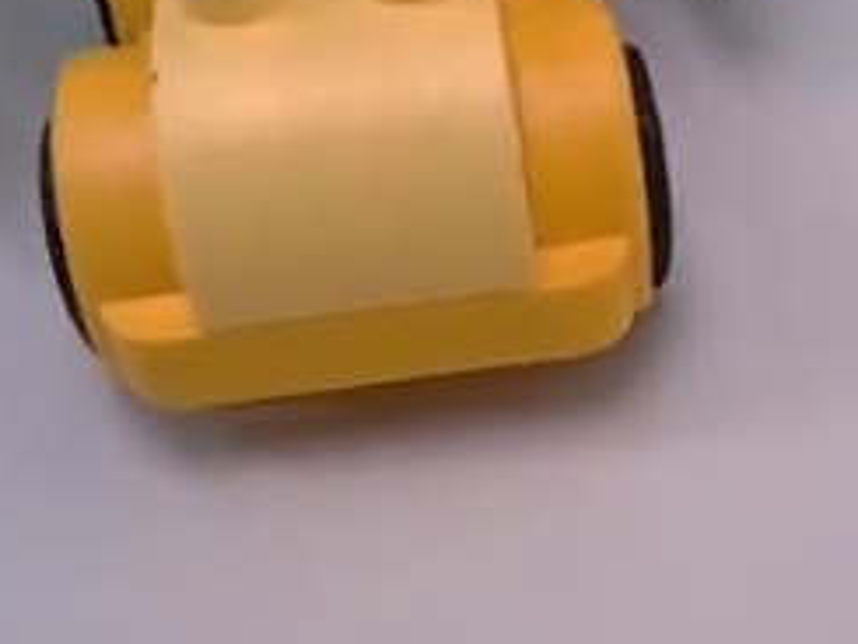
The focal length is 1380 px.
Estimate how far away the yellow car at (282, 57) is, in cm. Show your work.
Actual size ~ 5.3 cm
Edges: (58, 89), (606, 13)
Size in pixels = sqrt((606 - 58)**2 + (89 - 13)**2) = 553 px
Distance = focal length * actual size / size in pixels = 1380 * 5.3 / 553 = 13.2 cm
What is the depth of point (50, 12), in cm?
20.3
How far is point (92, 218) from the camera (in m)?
0.127
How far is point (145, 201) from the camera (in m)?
0.126
